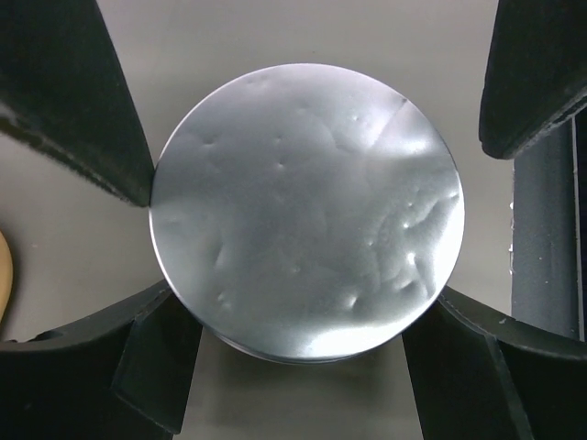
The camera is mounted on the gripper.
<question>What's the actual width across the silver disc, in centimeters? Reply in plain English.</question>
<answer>Roughly 7.9 cm.</answer>
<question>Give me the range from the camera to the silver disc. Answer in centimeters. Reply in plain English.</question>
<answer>9.1 cm from the camera.</answer>
